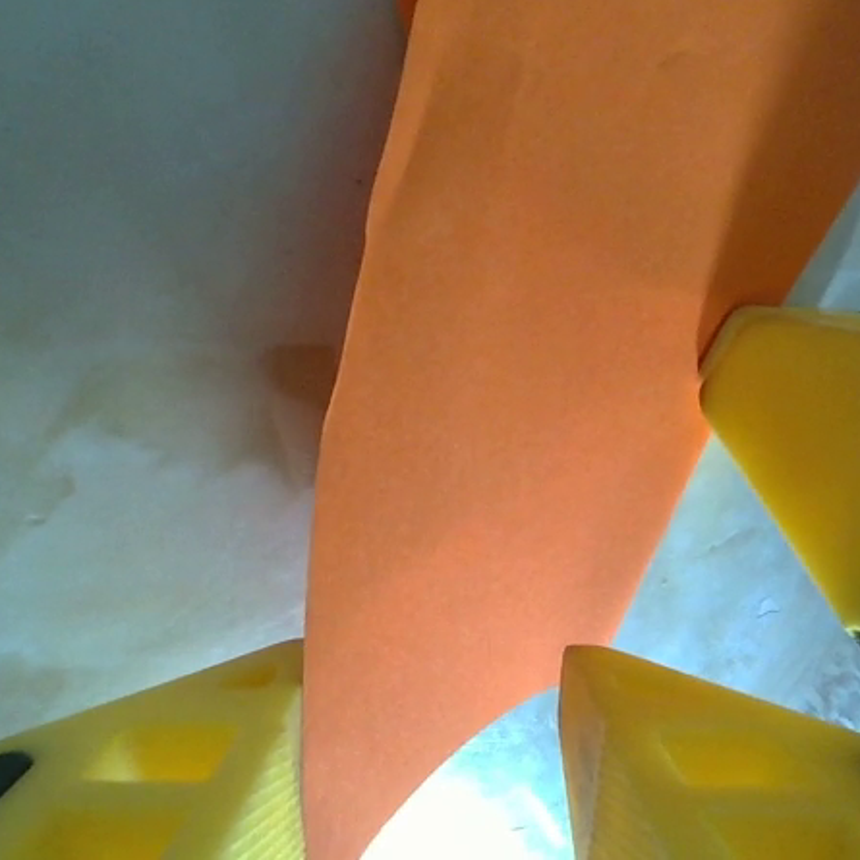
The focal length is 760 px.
[request] What direction, left or right, puts the gripper in line with the curled-up sheet near (549, 317)? Reply in plain English.
[reply] Right for the curled-up sheet near (549, 317).
[request] Estimate how much forward motion is left before the fingertips come level with the curled-up sheet near (549, 317). In cm, please. Reply in plain English.
[reply] The curled-up sheet near (549, 317) is 3.1 centimeters ahead.
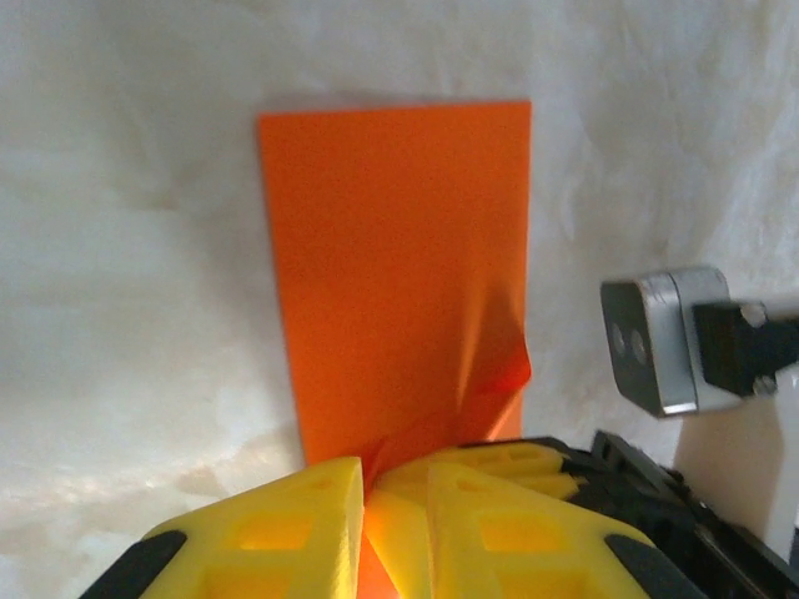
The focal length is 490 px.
[request] Estimate how much forward motion is left before the fingertips come level with the orange paper near (400, 250). In cm, please. Reply in plain English.
[reply] The orange paper near (400, 250) is 6.8 centimeters ahead.
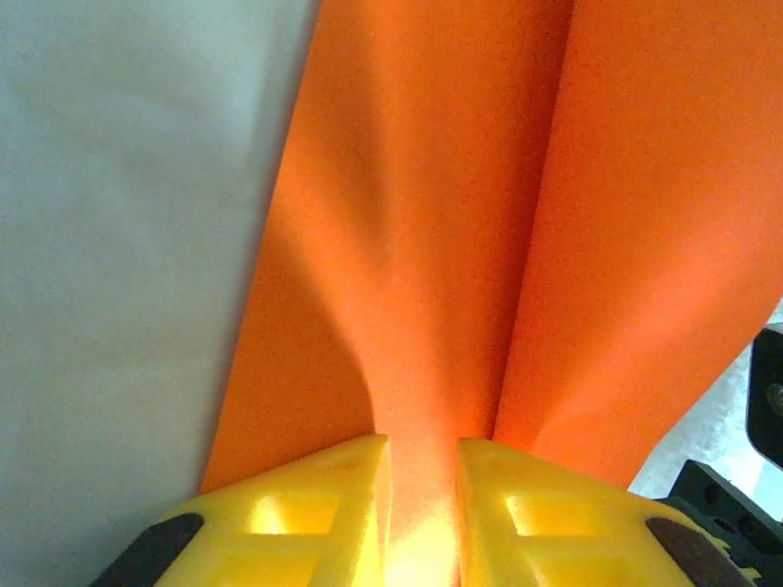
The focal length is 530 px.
[request] Estimate how much forward motion is left before the fingertips come level with the paper near (441, 213). In cm, please. Reply in plain English.
[reply] The paper near (441, 213) is 1.1 centimeters ahead.
